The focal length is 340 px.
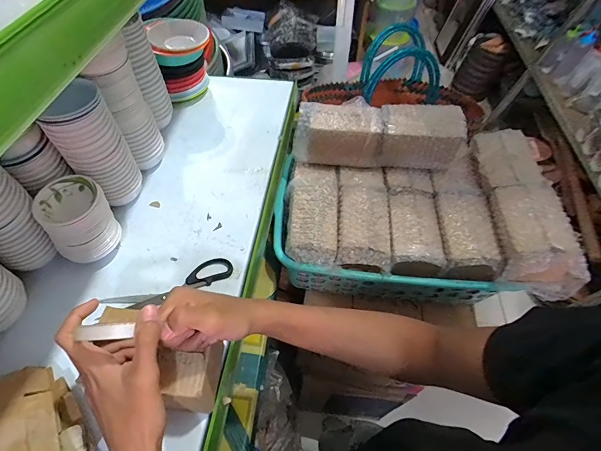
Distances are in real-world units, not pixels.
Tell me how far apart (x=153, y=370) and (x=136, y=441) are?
5.4cm

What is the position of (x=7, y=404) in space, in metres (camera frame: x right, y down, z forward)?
(-0.313, 0.191, 0.333)

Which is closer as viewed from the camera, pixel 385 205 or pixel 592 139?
pixel 385 205

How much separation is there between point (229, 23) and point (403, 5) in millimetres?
1044

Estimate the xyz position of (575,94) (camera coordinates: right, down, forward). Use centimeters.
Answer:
(126.1, -61.0, 175.7)

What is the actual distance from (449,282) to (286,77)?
5.800 ft

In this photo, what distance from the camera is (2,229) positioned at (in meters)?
0.398

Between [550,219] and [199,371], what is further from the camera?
[550,219]

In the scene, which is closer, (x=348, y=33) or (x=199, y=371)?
(x=199, y=371)

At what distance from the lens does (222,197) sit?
0.593 metres

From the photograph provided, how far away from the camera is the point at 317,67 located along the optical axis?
208.5cm

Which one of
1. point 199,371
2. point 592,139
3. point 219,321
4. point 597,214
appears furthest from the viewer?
point 597,214

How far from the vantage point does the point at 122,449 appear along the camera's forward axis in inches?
10.06

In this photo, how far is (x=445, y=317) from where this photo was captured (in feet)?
2.377

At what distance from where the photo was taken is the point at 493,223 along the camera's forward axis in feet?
2.002

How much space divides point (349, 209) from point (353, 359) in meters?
0.281

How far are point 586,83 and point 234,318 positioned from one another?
6.687ft

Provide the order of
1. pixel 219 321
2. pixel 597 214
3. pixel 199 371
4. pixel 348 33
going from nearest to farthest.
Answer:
pixel 219 321 < pixel 199 371 < pixel 348 33 < pixel 597 214

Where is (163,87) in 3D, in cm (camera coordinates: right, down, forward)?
(-26.9, -26.8, 64.1)

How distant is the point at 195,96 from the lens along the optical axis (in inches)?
29.81

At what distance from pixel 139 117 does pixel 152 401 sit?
445 mm

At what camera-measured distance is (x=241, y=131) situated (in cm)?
71.6

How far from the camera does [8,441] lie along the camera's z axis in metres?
0.304
